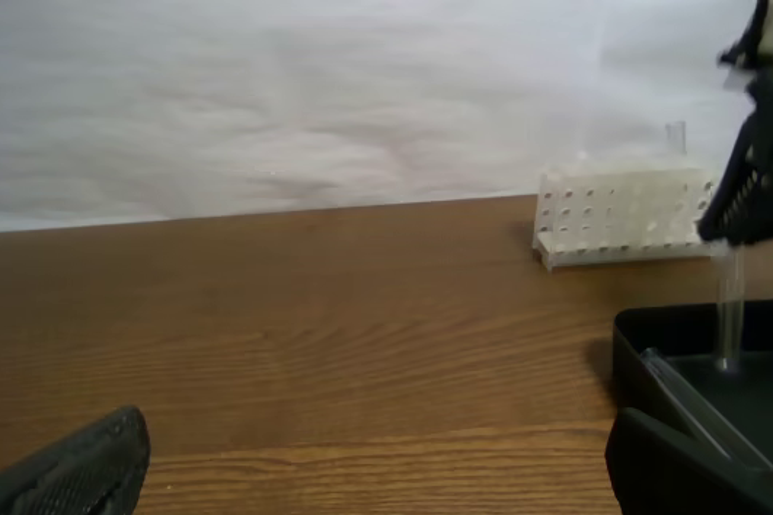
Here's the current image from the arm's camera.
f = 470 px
Operator: Would moving the gripper 70 centimetres in its pointing direction leave it still before the white rack located at (x=617, y=211)?
Robot: no
Operator: Is the gripper currently to the right of the white rack located at (x=617, y=211), so that it must move left?
Robot: no
